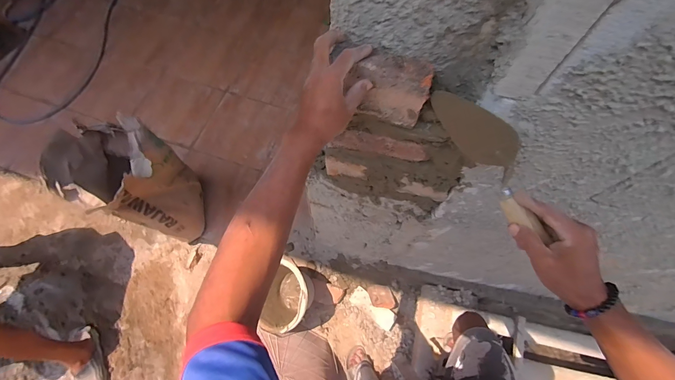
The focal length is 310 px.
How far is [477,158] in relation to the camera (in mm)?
451

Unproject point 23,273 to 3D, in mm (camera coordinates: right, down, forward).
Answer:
(-1423, 380, 1408)

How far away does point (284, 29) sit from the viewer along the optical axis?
181.2 cm

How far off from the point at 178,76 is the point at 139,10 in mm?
561

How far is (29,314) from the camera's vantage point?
1.296m

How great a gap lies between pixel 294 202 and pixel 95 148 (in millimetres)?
1012

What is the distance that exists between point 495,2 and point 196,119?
5.148 ft

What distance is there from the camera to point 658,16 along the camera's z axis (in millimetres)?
267

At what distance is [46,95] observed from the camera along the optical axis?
5.151 feet

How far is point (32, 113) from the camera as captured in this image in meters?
1.519

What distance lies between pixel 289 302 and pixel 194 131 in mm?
983

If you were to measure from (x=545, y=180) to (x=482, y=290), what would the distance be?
865 millimetres

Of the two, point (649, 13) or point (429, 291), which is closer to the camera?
point (649, 13)

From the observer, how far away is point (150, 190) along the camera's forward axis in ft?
3.640

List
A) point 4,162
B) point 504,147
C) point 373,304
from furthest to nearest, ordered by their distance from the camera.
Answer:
1. point 4,162
2. point 373,304
3. point 504,147

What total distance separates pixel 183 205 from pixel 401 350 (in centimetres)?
106.9

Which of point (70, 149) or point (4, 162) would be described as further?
point (4, 162)

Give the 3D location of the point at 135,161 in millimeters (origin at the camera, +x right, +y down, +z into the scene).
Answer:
(-609, -87, 937)

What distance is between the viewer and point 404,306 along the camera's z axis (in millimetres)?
1315

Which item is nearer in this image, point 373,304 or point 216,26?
point 373,304

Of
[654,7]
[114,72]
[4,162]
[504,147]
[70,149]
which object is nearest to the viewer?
[654,7]

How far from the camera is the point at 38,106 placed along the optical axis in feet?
5.069

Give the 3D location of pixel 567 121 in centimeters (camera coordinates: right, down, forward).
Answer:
(28.6, -8.5, 38.6)
